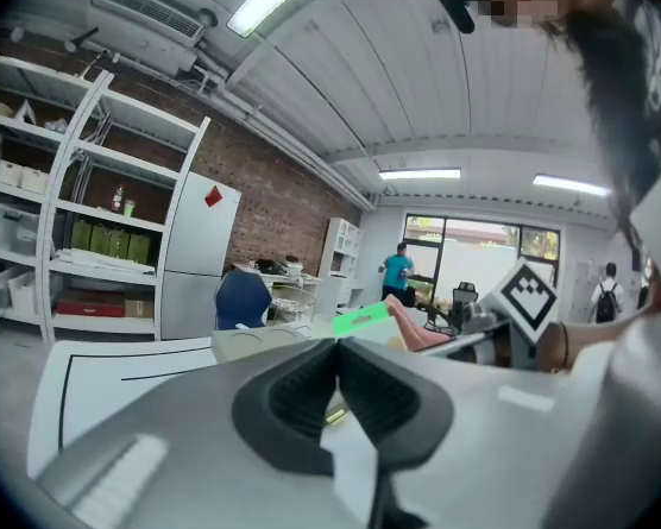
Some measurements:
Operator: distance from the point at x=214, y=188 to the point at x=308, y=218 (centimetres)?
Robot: Approx. 197.5 cm.
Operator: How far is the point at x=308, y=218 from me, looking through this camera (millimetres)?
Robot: Approx. 3245 mm.
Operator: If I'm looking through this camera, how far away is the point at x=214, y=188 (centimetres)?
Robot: Approx. 139.1 cm.
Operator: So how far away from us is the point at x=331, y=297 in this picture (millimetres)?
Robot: Approx. 3417 mm.
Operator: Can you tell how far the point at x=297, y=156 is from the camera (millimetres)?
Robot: Approx. 2551 mm.
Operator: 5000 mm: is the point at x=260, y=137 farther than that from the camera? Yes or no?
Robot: No.
